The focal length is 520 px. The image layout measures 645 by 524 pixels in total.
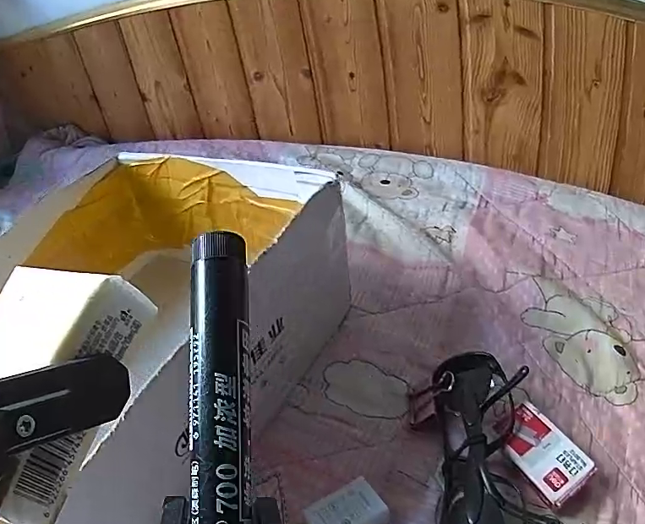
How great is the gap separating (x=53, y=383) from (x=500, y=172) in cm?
54.8

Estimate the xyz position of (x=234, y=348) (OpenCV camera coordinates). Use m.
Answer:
(-0.020, 0.020, 0.116)

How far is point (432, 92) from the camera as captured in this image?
576 mm

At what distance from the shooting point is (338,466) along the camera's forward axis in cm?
30.7

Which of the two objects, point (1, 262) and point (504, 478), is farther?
point (1, 262)

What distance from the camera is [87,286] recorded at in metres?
0.13

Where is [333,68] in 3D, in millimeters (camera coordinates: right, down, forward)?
(21, -235, 600)

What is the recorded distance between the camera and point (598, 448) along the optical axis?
0.987ft

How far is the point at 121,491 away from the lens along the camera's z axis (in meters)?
0.21

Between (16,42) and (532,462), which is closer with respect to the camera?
(532,462)

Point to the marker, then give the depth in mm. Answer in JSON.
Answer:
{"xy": [218, 448], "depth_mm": 104}

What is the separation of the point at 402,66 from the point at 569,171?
22.2 centimetres

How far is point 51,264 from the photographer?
1.321 feet

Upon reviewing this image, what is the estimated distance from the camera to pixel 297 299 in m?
0.33

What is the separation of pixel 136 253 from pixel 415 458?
1.081 ft

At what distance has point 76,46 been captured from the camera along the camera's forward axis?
27.24 inches

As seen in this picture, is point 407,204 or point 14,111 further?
point 14,111

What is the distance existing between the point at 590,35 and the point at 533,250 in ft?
0.81
